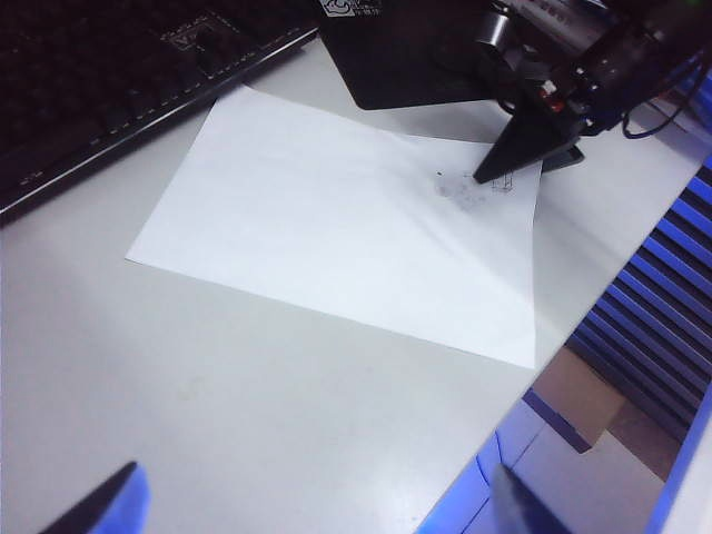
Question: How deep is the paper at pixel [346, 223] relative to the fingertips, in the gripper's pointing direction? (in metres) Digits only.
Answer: 0.304

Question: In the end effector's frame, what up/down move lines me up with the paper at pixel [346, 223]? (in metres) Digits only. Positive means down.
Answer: 0.084

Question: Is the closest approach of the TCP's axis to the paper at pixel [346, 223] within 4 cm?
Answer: nope

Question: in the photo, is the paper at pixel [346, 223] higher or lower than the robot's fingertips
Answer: higher

